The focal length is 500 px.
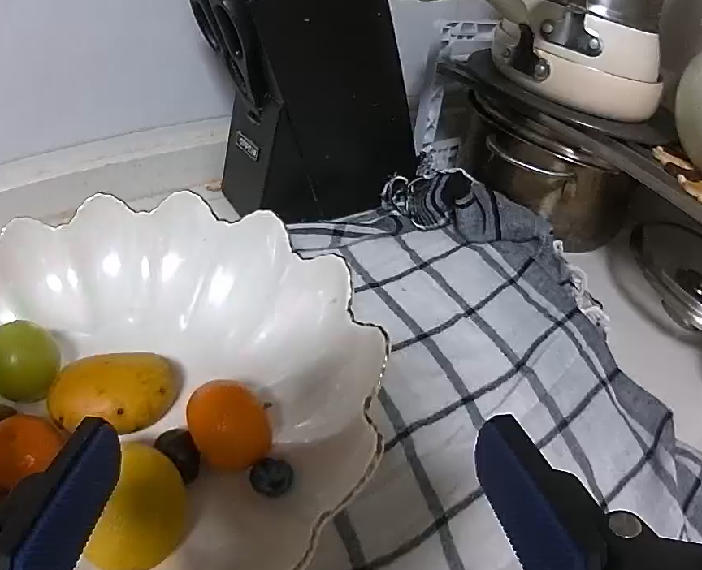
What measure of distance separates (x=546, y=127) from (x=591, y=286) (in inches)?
5.87

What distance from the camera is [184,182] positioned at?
45.7cm

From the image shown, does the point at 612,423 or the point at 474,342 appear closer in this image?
the point at 612,423

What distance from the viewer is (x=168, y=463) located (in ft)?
0.67

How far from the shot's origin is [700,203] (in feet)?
1.00

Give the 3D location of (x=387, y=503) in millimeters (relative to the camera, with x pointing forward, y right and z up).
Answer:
(252, 22, -117)

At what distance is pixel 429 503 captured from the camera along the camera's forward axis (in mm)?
254

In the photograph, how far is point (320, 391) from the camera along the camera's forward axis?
266 millimetres

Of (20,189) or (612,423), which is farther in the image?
(20,189)

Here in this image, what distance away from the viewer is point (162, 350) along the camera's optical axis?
30.5 centimetres

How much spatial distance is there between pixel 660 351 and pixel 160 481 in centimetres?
39.3

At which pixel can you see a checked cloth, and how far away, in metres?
[494, 373], 0.332 metres

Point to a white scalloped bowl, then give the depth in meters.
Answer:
(145, 276), 0.319 meters

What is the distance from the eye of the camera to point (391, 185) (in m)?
0.44

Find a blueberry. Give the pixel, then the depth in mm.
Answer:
[272,477], 226 mm

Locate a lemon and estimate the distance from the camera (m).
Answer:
(140,511), 0.177 m

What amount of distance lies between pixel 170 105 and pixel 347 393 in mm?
324

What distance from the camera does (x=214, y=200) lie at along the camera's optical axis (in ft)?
1.48

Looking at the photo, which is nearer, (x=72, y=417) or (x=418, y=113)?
(x=72, y=417)

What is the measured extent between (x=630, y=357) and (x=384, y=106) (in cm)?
28.8

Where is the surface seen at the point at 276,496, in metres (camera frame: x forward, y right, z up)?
(0.230, -0.035, -0.105)
